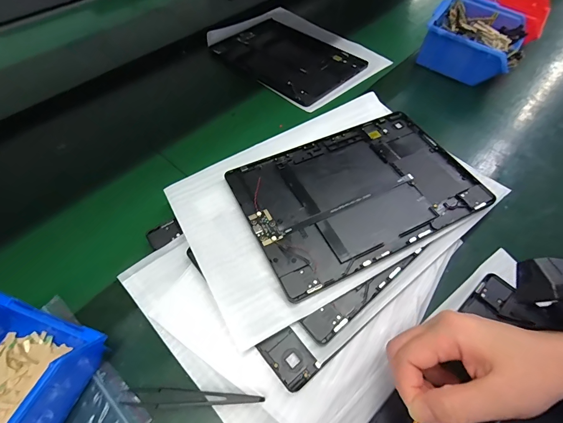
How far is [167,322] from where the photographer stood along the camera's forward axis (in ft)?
0.912

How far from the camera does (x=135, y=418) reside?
25.2 cm

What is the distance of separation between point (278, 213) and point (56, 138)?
0.379m

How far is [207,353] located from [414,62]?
1.805 feet

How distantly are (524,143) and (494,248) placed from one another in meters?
0.191

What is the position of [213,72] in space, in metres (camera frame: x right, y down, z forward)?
(-0.123, -0.252, 0.583)

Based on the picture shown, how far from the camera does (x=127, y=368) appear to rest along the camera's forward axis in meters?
0.271

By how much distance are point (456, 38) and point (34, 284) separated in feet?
2.040

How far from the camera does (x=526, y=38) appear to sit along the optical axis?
511mm

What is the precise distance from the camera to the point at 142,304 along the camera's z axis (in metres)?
0.290

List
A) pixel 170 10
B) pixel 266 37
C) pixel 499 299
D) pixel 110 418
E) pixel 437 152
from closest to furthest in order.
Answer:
1. pixel 110 418
2. pixel 499 299
3. pixel 437 152
4. pixel 266 37
5. pixel 170 10

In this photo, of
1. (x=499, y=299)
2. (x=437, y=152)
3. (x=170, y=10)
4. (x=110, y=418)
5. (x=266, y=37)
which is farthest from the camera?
(x=170, y=10)

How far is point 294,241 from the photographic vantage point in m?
0.307

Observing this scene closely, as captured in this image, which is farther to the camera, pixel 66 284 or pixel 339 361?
pixel 66 284

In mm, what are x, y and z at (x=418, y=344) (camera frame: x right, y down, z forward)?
(93, 90, 218)

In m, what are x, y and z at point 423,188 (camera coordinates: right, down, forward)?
(0.154, -0.025, 0.347)

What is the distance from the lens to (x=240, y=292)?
0.896 feet

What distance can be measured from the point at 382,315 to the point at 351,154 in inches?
7.28

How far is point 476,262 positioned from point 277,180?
0.736 ft

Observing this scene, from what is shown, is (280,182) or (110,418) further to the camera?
(280,182)

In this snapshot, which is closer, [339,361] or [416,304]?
[339,361]

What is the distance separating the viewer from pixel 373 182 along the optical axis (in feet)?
1.155

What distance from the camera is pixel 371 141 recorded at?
39.3 centimetres
